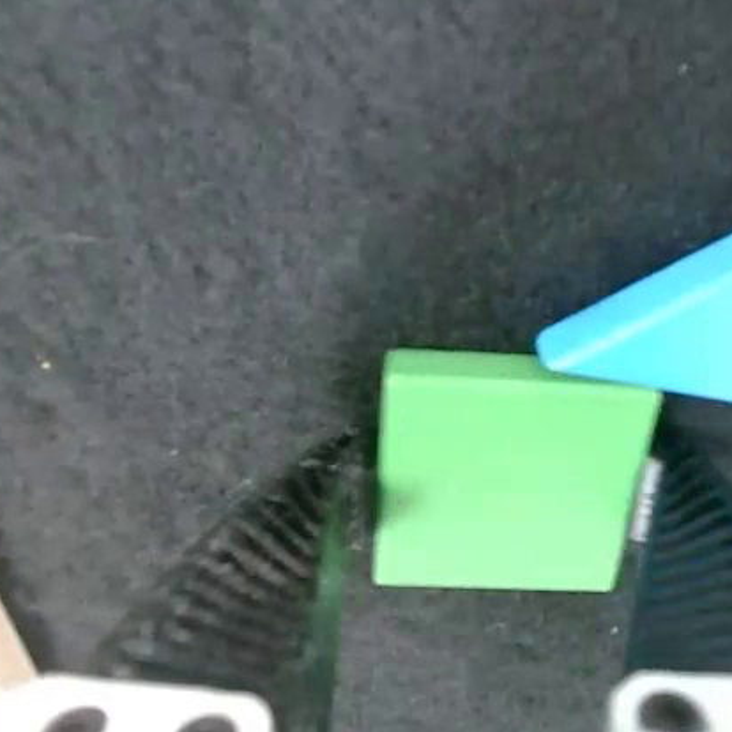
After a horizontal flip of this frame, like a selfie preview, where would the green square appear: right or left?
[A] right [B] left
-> [B]
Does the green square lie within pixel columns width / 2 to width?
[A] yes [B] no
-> [A]
